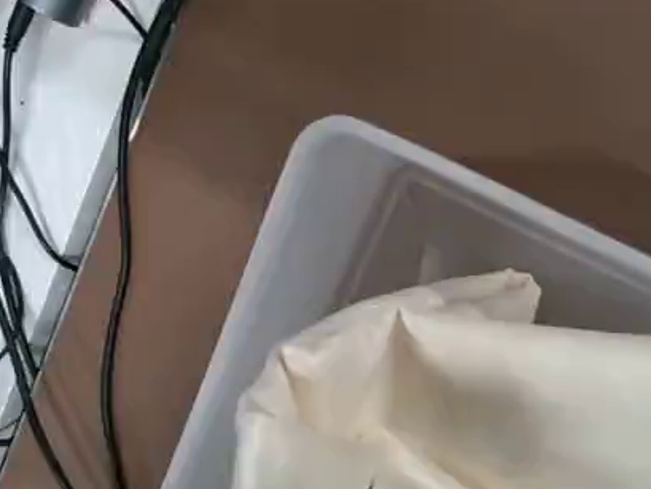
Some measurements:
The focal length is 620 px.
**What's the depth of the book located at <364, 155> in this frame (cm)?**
I can't answer that: there isn't a book in the photo.

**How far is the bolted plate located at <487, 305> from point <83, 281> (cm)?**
This image doesn't seem to have a bolted plate in it.

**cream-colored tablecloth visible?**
Yes.

